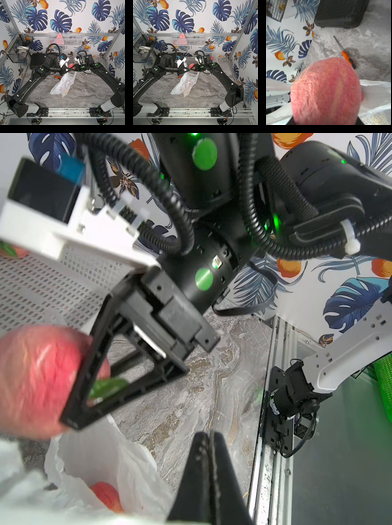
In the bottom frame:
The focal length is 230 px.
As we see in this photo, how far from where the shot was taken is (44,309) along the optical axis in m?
0.488

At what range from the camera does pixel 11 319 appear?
0.455 m

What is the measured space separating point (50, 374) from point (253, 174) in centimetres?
18.6

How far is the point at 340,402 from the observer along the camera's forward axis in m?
0.648

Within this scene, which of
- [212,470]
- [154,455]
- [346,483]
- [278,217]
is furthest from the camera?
[346,483]

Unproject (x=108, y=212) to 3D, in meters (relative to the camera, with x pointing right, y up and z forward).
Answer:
(-0.055, 0.069, 0.145)

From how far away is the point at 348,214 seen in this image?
6.16 inches

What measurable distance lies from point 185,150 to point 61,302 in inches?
18.45

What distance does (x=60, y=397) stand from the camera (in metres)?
0.164

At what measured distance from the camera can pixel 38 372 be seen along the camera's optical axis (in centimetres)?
15.7

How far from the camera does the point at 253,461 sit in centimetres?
47.5

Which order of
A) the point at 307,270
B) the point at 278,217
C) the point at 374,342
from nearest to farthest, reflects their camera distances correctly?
the point at 278,217
the point at 374,342
the point at 307,270

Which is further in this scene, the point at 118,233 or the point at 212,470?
the point at 118,233

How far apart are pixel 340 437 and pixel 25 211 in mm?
729

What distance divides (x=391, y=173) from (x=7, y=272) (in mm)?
834

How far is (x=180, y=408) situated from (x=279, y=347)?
14.81 inches

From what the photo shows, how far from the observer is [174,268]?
168 millimetres

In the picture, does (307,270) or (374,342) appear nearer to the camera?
(374,342)

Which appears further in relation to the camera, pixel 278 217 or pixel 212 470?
pixel 278 217

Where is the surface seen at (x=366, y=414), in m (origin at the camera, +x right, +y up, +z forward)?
(0.514, -0.239, 0.661)

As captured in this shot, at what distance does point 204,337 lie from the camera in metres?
0.169

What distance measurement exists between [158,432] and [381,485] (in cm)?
56.2

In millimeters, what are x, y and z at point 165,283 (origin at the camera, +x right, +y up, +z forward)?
(-20, 29, 155)
